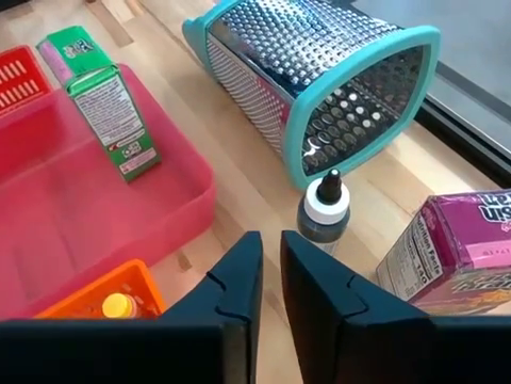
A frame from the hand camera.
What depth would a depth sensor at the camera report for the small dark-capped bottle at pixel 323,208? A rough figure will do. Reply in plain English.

Roughly 0.21 m.

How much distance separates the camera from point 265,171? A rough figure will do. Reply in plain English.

The camera is 0.34 m from point 265,171.

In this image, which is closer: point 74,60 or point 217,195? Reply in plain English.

Point 74,60 is the nearer one.

